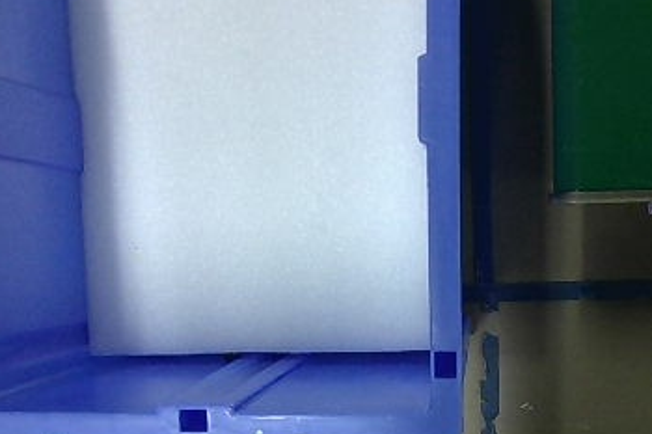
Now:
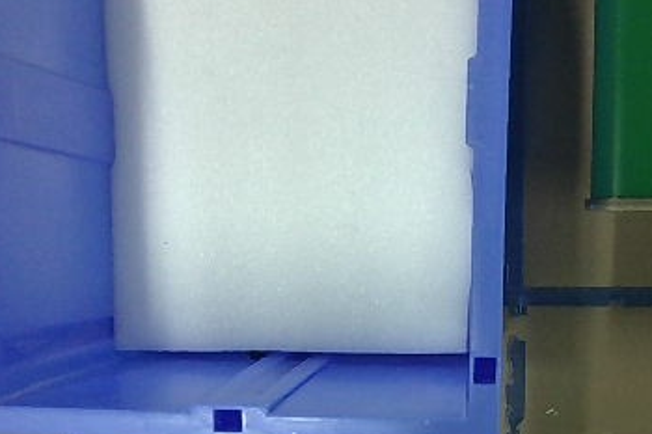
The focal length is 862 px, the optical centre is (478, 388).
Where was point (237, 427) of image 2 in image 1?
[203, 427]
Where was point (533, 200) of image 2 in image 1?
[501, 196]
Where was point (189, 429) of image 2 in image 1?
[155, 429]
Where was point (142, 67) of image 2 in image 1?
[108, 75]
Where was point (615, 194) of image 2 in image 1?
[576, 188]
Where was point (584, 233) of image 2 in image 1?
[552, 228]
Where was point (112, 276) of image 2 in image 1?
[84, 282]
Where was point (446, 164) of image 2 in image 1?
[411, 163]
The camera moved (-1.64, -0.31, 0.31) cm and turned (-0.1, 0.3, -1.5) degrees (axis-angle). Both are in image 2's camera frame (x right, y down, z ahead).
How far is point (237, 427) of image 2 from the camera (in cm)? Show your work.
Same point in image 1: (203, 427)
Lens distortion: small
With the camera's turn undone = (203, 427) rotated by (0.1, -0.3, 1.5) degrees = (197, 418)
Parallax in x = 197 - 237 = -40 px
Pixels from centre = 197 - 478 = -281 px
Depth = (focal length * move right - pixels from centre * move ahead) / parallax = (862 * (-1.64) - (-281) * 0.31) / (-40) = (-1413.68 - (-87.11)) / (-40) = -1326.57 / (-40) = 33.2 cm
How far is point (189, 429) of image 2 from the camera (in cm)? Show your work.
Same point in image 1: (155, 429)
Lens distortion: small
With the camera's turn undone = (155, 429) rotated by (0.1, -0.3, 1.5) degrees = (149, 419)
Parallax in x = 149 - 189 = -40 px
Pixels from centre = 149 - 478 = -329 px
Depth = (focal length * move right - pixels from centre * move ahead) / parallax = (862 * (-1.64) - (-329) * 0.31) / (-40) = (-1413.68 - (-101.99)) / (-40) = -1311.69 / (-40) = 32.8 cm
